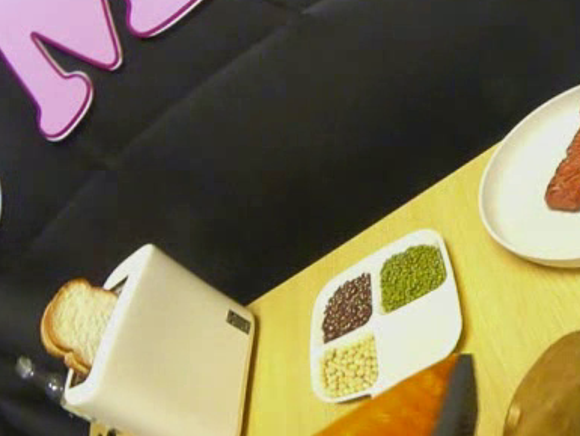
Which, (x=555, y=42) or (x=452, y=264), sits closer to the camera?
(x=452, y=264)

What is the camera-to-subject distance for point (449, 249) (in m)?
0.409

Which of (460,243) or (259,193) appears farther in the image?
(259,193)

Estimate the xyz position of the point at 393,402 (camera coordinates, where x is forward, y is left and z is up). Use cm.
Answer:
(12.1, -2.2, -5.6)

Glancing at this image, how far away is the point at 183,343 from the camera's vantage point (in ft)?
1.577

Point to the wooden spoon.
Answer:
[565,414]

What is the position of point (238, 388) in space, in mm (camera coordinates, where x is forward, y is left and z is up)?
(490, 74, -200)

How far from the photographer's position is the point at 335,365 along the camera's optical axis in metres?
0.401

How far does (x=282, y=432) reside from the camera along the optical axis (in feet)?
1.372

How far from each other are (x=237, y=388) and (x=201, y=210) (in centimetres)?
28.2

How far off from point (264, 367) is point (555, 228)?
350 mm

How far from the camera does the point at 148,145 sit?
629 millimetres

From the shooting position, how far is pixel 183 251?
28.18 inches

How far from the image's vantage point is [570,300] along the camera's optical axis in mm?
277

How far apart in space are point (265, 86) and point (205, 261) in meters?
0.305

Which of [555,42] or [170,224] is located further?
[170,224]

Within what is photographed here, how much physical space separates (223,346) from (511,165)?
37.1 cm

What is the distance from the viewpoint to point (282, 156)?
0.616 m
